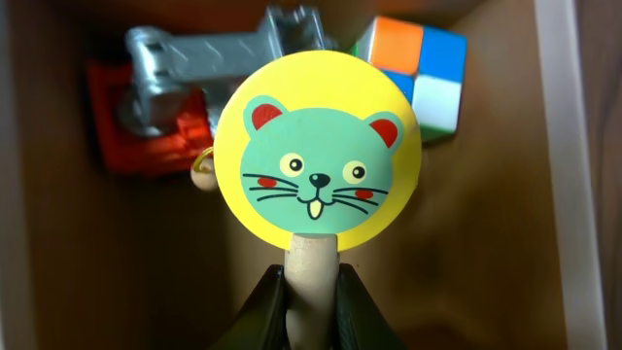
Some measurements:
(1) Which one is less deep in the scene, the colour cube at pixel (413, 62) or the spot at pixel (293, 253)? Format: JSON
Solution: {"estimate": "spot at pixel (293, 253)"}
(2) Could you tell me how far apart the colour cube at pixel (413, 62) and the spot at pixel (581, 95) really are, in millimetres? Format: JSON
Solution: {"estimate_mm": 67}
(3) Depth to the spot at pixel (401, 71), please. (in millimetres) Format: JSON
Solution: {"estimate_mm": 152}
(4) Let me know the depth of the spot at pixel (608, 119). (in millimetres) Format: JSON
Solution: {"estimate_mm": 232}
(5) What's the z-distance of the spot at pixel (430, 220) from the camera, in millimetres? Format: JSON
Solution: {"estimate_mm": 202}
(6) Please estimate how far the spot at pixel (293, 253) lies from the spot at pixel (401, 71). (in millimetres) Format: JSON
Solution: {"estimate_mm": 109}
